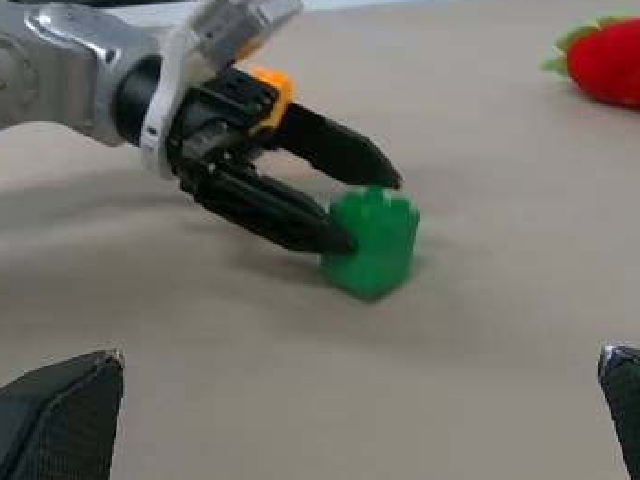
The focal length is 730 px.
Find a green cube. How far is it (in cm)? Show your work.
Pixel: (382, 222)
Opposite edges: (359, 298), (380, 188)
Size in the image = sqrt((380 - 359)^2 + (298 - 188)^2) = 112 px
Physical size: about 5.2 cm
Distance from the camera = focal length * physical size / size in the image = 730 * 5.2 / 112 = 33.9 cm
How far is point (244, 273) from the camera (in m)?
0.349
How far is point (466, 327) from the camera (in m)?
0.311
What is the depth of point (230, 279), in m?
0.347
